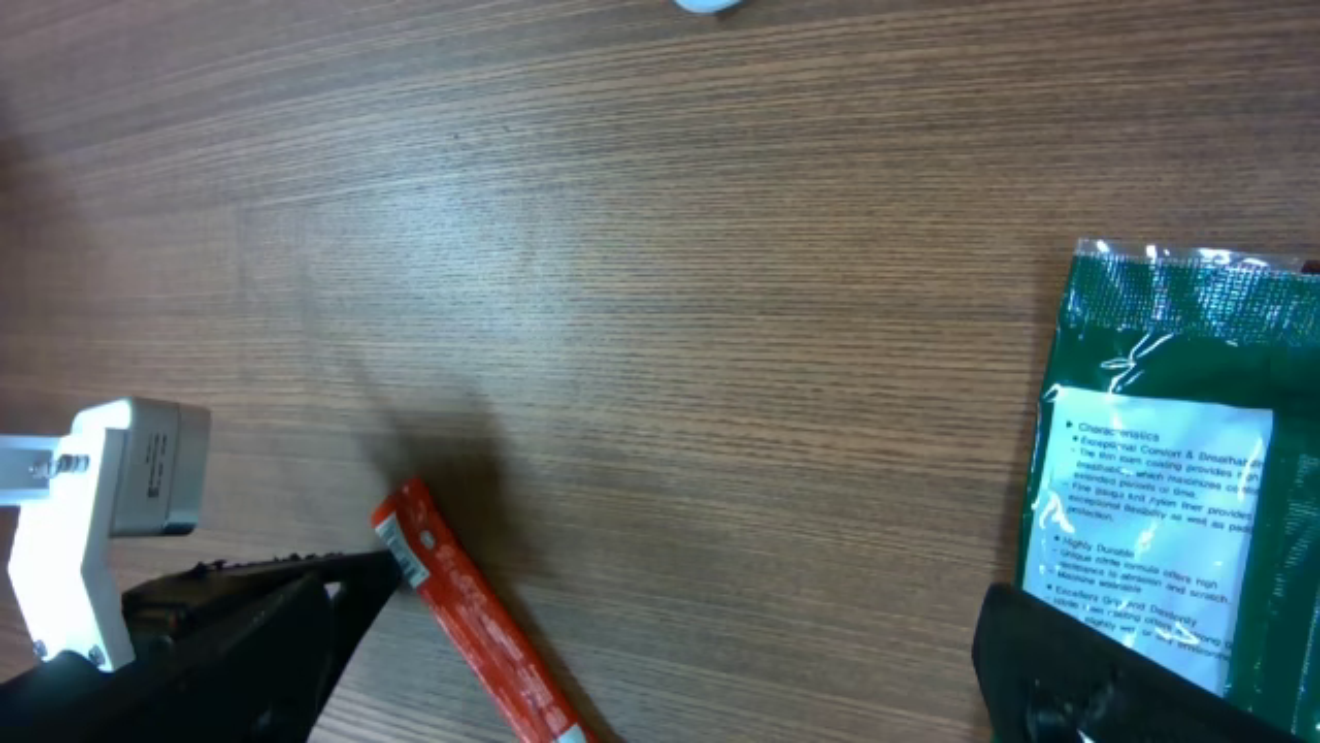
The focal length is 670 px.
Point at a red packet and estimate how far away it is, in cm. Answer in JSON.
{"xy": [438, 566], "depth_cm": 27.9}
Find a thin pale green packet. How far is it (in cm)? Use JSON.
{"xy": [1170, 512], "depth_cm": 19.0}
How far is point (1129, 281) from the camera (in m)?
0.196
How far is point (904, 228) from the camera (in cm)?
22.3
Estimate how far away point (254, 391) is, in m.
0.317
